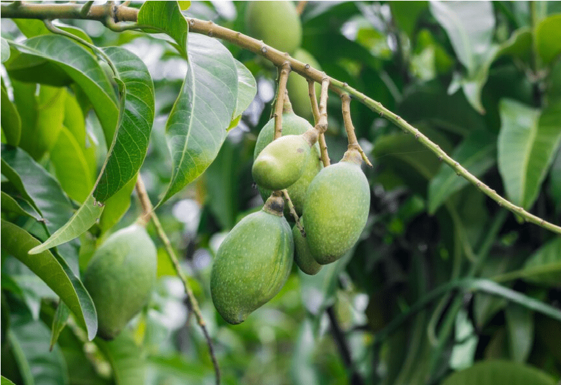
true length of the green mango located at (252, 262) (centimetres)	9
the green leaf located at (201, 111) range from camera (centimetres)	59
required jaw opening for the green mango located at (252, 262) (centimetres)	5
direct distance the green mango located at (252, 262)–the green leaf located at (201, 111) (centimetres)	10
